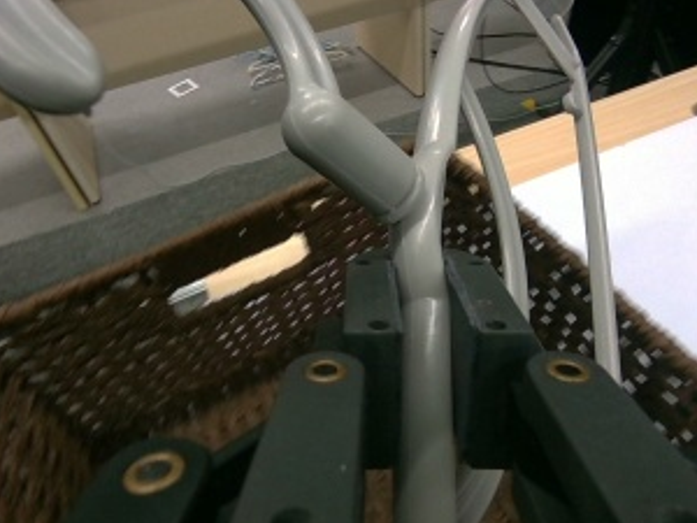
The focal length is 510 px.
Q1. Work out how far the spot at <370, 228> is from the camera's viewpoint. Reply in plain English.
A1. The depth is 312 mm.

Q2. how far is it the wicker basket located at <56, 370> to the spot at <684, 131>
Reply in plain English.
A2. Straight line: 549 mm.

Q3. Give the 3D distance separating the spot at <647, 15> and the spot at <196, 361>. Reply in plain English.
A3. About 1511 mm apart.

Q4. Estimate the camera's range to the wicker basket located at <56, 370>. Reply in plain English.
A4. About 269 mm.

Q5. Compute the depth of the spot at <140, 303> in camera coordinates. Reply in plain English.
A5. It's 267 mm away.

